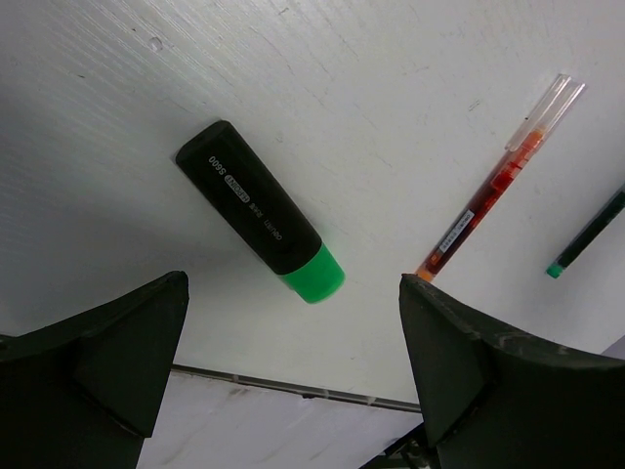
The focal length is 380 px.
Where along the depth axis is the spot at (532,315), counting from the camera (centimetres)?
38.4 cm.
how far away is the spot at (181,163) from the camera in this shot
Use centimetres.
13.4 cm.
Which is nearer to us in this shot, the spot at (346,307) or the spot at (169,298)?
The spot at (169,298).
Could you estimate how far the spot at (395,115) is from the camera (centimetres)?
16.8 cm.
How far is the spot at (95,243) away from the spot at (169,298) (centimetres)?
4.3 cm.
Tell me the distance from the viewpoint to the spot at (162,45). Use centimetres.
11.7 cm.
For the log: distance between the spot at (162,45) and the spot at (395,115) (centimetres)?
9.8 cm.
